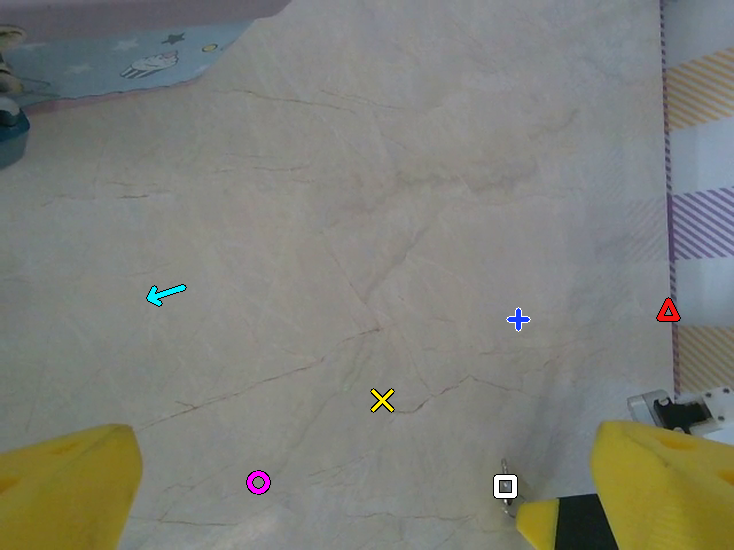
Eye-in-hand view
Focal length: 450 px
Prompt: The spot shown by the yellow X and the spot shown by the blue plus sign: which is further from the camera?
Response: The spot shown by the blue plus sign

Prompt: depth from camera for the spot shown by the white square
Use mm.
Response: Approximately 298 mm

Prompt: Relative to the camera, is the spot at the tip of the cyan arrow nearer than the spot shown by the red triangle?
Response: Yes

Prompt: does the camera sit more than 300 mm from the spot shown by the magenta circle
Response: No

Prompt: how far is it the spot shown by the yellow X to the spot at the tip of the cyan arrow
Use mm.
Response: Approximately 124 mm

